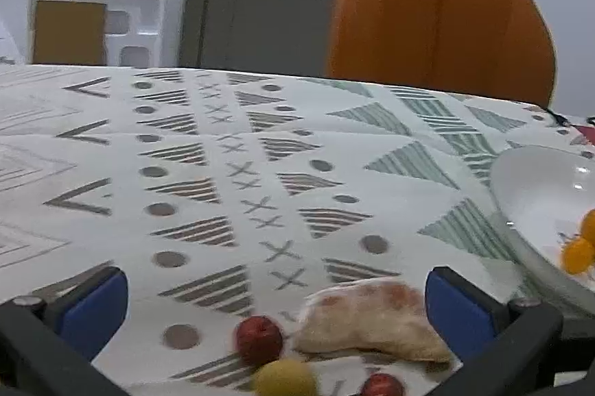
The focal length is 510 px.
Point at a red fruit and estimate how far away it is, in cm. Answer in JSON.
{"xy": [259, 342], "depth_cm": 22.3}
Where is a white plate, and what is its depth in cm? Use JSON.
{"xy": [545, 190], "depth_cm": 39.0}
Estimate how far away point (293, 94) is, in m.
0.496
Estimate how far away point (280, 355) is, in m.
0.229
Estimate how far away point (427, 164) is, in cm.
41.8
